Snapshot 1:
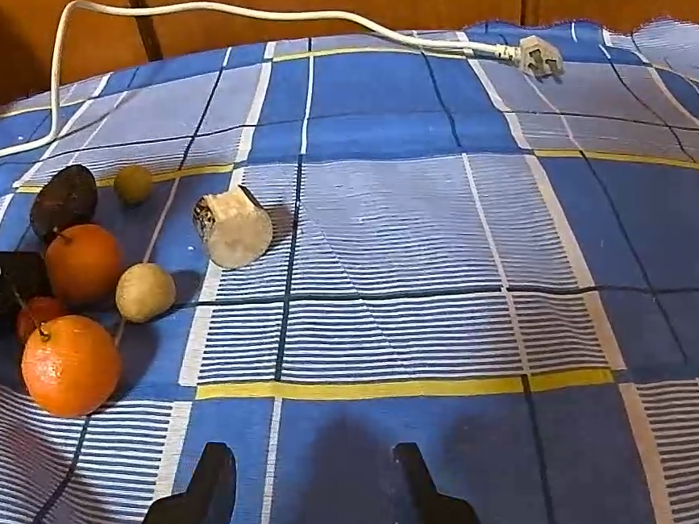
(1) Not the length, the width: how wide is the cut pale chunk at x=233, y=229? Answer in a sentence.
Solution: The width across the cut pale chunk at x=233, y=229 works out to 32 millimeters.
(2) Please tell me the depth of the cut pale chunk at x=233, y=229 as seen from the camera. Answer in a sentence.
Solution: The cut pale chunk at x=233, y=229 has a depth from the camera of 213 millimeters.
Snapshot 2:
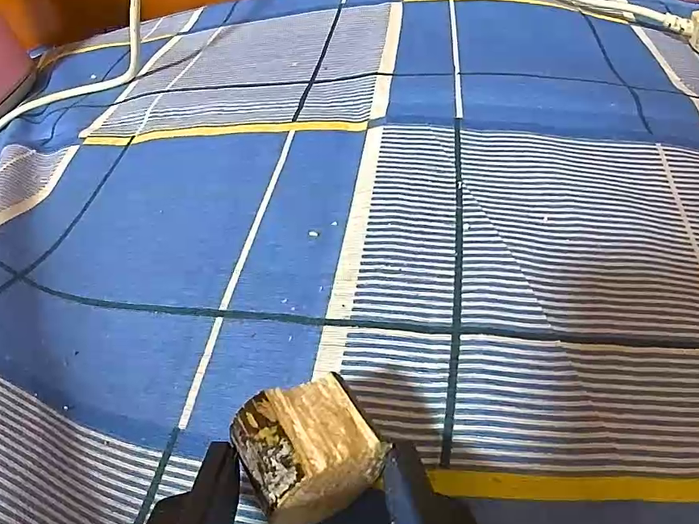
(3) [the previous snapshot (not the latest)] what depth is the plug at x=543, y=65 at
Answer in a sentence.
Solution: The plug at x=543, y=65 has a depth from the camera of 316 millimeters.
